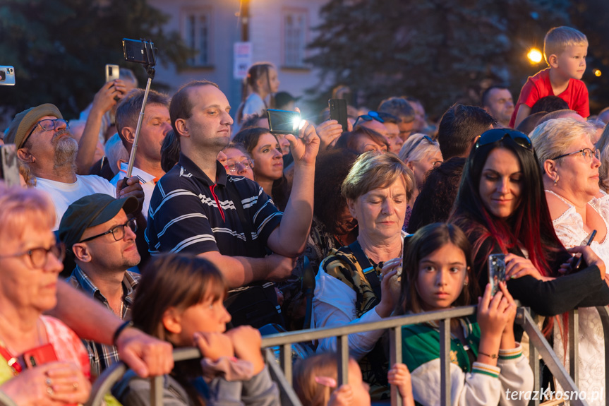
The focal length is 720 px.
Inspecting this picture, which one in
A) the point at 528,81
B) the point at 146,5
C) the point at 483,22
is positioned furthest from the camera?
the point at 146,5

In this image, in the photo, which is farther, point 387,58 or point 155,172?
point 387,58

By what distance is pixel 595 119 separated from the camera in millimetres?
7941

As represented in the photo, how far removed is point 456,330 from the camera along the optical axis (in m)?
3.10

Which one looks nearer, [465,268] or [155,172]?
[465,268]

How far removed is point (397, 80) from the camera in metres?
17.8

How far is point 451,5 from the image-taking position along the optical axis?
1739 cm

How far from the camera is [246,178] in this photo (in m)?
4.24

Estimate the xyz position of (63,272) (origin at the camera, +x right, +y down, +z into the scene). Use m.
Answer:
(-1.24, 0.36, 3.70)

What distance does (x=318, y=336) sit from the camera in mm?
2406

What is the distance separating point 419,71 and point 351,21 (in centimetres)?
254

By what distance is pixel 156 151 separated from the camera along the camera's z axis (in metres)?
5.16

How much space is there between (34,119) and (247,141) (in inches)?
63.8

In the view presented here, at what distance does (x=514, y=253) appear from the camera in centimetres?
331

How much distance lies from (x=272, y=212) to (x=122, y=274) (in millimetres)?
972

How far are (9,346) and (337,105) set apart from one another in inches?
139

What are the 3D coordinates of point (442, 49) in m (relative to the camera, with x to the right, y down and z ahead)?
(3.35, -3.73, 17.42)

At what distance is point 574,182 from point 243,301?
6.38 feet

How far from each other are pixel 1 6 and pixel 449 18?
11139 millimetres

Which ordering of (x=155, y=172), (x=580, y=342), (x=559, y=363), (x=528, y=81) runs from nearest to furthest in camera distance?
1. (x=559, y=363)
2. (x=580, y=342)
3. (x=155, y=172)
4. (x=528, y=81)

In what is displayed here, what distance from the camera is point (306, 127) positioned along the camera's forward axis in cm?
406

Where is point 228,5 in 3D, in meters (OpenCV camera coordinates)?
(-2.88, -7.46, 27.12)

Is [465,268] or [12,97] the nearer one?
[465,268]
